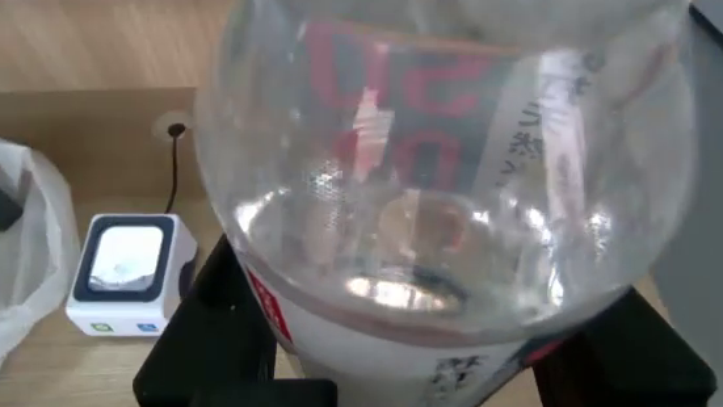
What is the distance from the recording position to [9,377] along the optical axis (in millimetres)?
416

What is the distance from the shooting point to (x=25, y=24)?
21.70 inches

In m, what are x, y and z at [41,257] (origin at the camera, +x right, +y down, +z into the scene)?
(-0.359, 0.061, 0.470)

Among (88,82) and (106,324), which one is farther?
(88,82)

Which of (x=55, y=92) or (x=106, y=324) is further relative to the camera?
(x=55, y=92)

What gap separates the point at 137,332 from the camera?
44.2 centimetres

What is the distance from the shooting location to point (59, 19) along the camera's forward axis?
0.548 m

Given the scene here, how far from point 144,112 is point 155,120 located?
2.5 cm

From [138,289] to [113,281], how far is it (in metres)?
0.027

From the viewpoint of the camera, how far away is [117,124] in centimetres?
62.1

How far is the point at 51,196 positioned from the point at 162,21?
267 millimetres

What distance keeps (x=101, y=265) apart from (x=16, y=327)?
96mm

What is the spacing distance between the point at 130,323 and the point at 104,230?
0.102 meters

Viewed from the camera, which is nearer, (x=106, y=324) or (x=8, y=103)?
(x=106, y=324)

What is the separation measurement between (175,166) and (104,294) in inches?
8.67

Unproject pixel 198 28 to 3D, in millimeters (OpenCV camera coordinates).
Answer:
(-219, -236, 567)

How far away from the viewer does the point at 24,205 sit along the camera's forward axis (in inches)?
20.34

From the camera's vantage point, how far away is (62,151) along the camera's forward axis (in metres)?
0.585

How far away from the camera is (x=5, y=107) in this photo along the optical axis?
0.622 m

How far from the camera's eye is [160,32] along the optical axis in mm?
570

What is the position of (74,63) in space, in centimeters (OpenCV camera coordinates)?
(-41.6, -20.2, 60.3)
